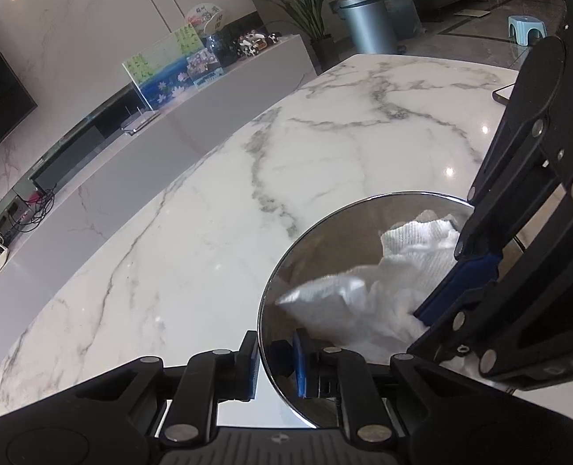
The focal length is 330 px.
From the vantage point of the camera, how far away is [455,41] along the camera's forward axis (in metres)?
1.55

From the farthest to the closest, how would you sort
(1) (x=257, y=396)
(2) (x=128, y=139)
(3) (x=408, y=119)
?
(2) (x=128, y=139), (3) (x=408, y=119), (1) (x=257, y=396)

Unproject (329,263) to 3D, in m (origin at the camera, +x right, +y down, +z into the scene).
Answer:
(0.022, 0.016, 0.172)

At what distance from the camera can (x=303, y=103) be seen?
49.6 centimetres

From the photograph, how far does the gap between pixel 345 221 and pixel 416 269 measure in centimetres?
5.0

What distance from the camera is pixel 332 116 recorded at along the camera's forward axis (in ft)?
1.40

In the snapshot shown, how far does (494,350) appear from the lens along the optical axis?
0.07 meters

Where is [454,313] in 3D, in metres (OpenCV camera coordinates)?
(0.061, 0.028, 0.106)

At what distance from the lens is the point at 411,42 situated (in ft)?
5.58

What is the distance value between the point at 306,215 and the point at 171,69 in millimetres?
1441

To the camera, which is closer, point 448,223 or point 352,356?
point 352,356

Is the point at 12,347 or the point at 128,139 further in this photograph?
the point at 128,139

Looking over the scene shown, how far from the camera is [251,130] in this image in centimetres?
49.7

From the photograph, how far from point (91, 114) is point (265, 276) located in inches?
58.70

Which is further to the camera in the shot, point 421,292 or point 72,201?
point 72,201

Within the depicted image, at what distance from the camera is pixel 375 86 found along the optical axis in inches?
17.96

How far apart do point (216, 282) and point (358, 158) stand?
192 millimetres

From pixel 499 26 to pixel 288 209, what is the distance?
243.2 centimetres

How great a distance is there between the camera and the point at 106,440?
0.05 m

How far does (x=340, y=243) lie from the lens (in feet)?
0.58

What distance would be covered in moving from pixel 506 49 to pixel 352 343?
1993 mm

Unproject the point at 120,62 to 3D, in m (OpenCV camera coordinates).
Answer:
(-0.761, -0.814, 1.247)

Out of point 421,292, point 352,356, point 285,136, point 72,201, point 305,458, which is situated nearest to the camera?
point 305,458
